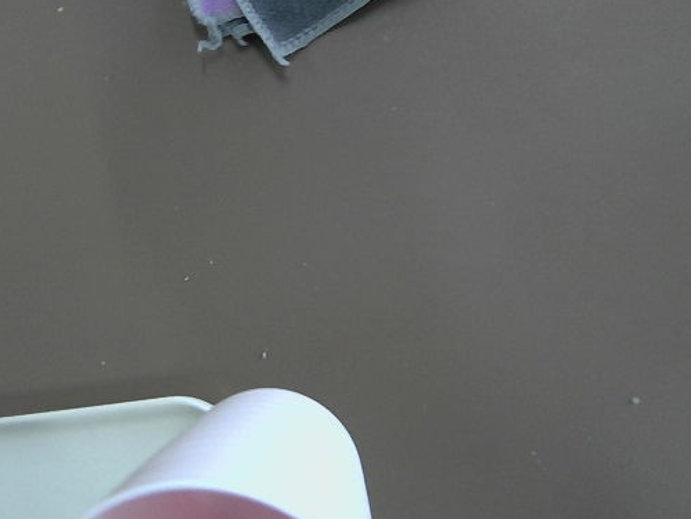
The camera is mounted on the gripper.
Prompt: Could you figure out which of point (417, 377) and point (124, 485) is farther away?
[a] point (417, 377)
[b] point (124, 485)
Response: a

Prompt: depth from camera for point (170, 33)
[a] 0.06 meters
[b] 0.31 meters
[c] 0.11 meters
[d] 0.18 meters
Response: b

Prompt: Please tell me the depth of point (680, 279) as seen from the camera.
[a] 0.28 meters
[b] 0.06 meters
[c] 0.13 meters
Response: a

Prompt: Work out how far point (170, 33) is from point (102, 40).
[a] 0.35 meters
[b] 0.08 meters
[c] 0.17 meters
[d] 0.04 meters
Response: d

